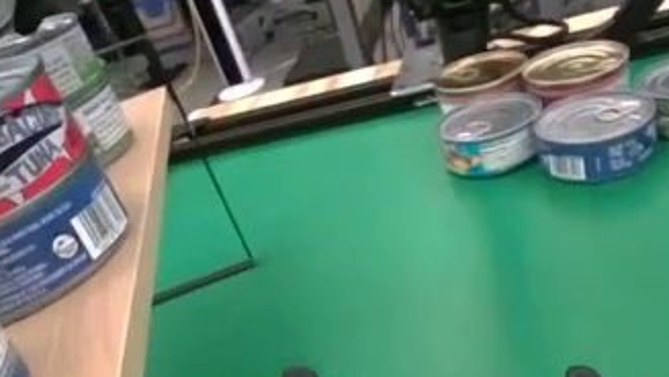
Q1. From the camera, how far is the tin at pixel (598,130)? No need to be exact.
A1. about 46 centimetres

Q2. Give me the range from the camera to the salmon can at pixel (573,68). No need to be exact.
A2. about 54 centimetres

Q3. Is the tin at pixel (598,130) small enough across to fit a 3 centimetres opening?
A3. no

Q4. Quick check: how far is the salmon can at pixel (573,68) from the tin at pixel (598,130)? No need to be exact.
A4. about 10 centimetres

